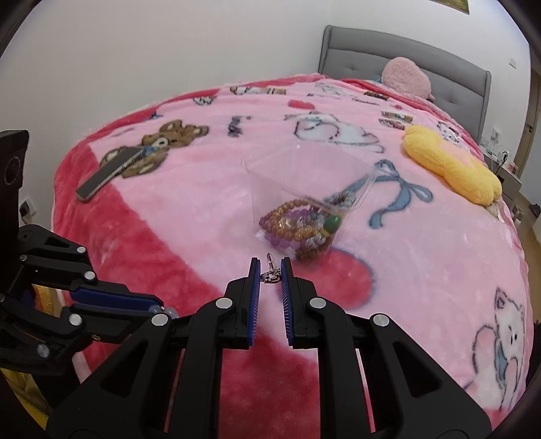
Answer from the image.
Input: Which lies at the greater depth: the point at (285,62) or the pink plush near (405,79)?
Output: The point at (285,62) is farther.
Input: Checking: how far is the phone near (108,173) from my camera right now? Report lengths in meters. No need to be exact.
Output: The phone near (108,173) sits about 0.30 m away.
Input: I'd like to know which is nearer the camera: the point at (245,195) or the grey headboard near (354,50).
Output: The point at (245,195) is closer to the camera.
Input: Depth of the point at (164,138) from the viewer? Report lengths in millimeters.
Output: About 397 mm from the camera.
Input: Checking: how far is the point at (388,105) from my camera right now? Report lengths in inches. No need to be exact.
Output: Estimated at 36 in.
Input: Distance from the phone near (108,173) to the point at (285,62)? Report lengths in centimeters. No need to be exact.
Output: About 153 cm apart.
